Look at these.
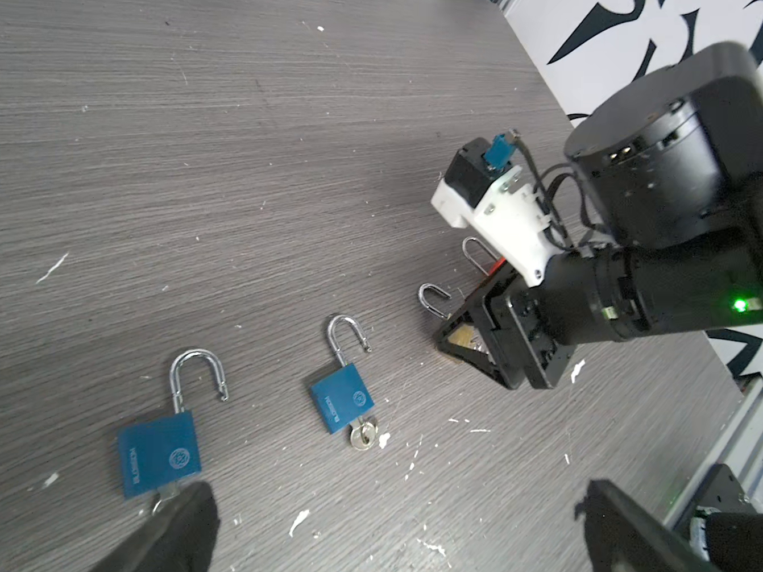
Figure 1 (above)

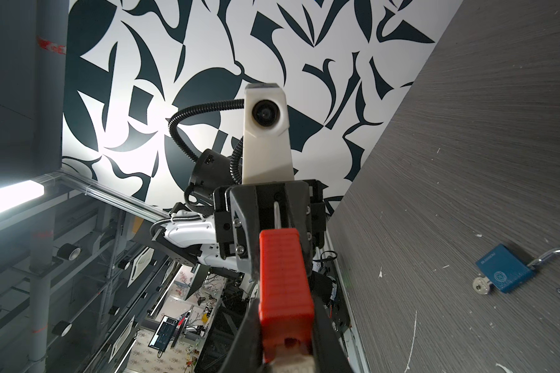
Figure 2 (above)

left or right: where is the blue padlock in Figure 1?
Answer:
left
